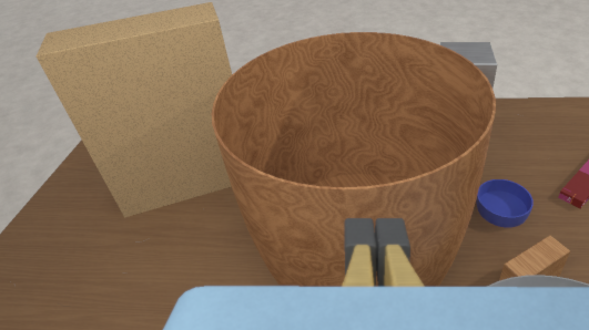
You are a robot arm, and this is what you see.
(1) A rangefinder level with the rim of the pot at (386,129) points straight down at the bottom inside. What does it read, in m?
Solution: 0.19 metres.
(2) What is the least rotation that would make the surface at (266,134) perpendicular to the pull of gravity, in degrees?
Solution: 87 degrees.
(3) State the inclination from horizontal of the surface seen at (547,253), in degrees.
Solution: 0 degrees.
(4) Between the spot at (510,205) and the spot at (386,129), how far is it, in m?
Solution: 0.16 metres.
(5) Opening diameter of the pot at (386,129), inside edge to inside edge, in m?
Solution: 0.22 metres.
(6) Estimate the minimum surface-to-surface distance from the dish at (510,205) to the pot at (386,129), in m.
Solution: 0.04 metres.
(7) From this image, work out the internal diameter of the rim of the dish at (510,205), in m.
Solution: 0.06 metres.
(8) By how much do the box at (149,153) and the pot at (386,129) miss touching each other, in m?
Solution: 0.05 metres.
